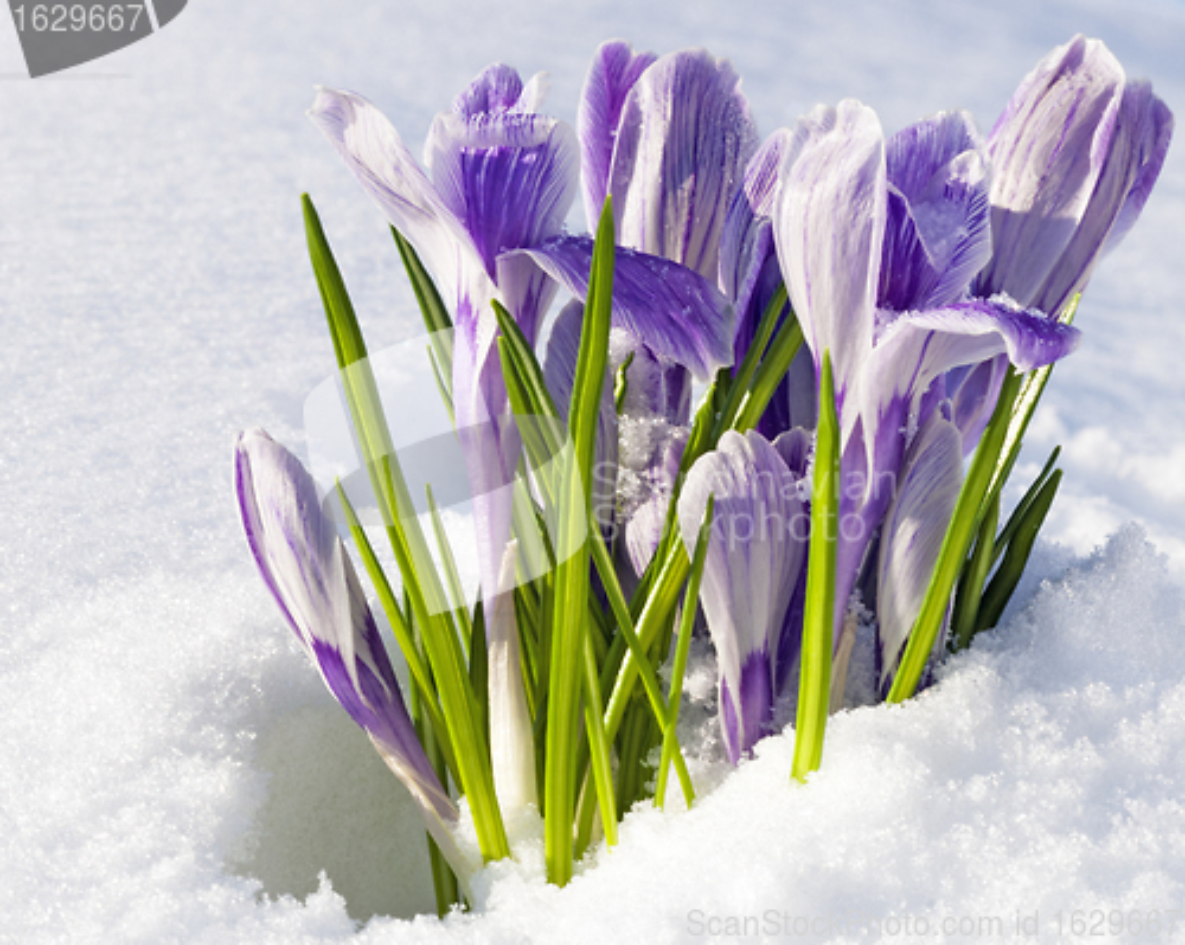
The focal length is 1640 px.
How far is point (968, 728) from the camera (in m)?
0.256
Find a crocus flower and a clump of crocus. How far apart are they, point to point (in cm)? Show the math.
Crocus flower: at (475, 266), depth ≈ 25.4 cm
Clump of crocus: at (676, 493), depth ≈ 27.1 cm
Gap across the image ≈ 4.8 cm
Depth gap = 27.1 - 25.4 = 1.7 cm
Straight-line distance = sqrt(gap across the image^2 + depth gap^2) = sqrt(4.8^2 + 1.7^2) = 5.1 cm
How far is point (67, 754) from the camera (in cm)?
29.0
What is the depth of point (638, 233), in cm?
26.8
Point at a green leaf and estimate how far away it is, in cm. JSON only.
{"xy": [577, 564], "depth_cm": 24.7}
